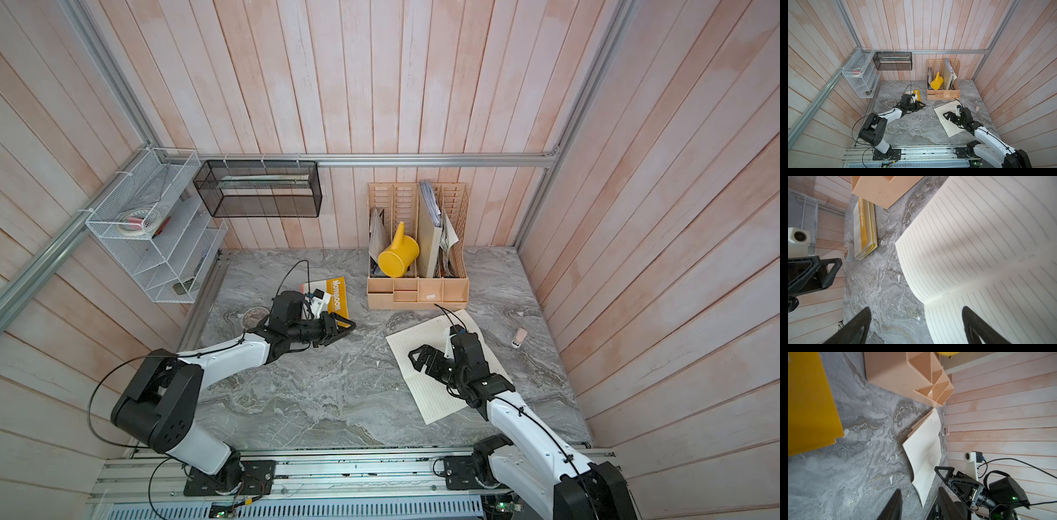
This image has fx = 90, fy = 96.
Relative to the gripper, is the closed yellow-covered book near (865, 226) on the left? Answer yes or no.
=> yes
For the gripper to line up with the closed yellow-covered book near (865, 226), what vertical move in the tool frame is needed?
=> Approximately 0.037 m up.
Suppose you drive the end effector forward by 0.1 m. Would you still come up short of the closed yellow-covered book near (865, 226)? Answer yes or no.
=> yes
